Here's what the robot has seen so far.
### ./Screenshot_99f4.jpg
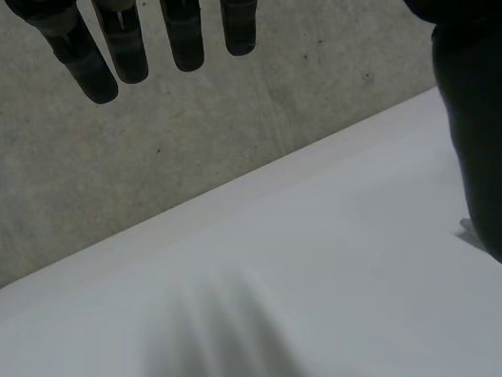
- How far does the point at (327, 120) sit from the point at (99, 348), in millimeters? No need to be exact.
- approx 561 mm
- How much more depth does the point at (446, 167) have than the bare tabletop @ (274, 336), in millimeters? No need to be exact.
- Roughly 145 mm.
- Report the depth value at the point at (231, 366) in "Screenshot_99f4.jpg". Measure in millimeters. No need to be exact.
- The point at (231, 366) in "Screenshot_99f4.jpg" sits about 233 mm away.
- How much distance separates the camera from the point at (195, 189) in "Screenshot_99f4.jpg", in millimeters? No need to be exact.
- Depth: 663 mm.
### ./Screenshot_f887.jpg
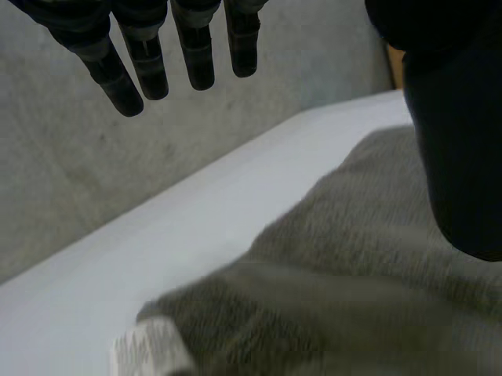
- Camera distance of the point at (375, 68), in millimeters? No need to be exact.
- Estimated at 1173 mm.
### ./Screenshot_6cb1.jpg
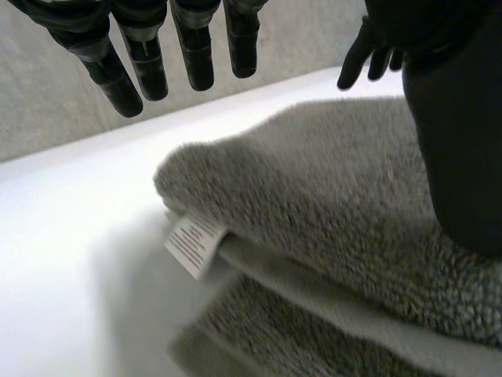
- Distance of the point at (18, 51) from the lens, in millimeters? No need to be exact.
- 516 mm.
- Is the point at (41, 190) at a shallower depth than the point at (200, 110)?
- Yes.
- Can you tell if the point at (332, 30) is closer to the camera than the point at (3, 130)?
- No.
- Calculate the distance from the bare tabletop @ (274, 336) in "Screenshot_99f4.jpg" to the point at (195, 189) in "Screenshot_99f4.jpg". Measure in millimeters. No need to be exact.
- About 444 mm apart.
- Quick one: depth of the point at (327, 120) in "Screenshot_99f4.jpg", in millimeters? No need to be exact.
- Close to 719 mm.
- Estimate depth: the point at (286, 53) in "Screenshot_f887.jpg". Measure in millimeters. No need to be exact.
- Approximately 889 mm.
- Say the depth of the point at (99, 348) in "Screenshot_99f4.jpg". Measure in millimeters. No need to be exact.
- Close to 305 mm.
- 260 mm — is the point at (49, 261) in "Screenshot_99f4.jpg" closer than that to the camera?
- No.
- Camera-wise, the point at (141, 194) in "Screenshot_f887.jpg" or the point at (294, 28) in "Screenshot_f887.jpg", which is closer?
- The point at (141, 194) in "Screenshot_f887.jpg" sits closer.
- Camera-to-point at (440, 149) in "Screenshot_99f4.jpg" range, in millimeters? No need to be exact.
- The camera is 445 mm from the point at (440, 149) in "Screenshot_99f4.jpg".
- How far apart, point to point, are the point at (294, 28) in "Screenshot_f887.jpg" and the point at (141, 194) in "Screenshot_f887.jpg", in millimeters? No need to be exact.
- approx 658 mm
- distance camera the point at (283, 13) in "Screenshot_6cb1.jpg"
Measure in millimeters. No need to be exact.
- Approximately 769 mm.
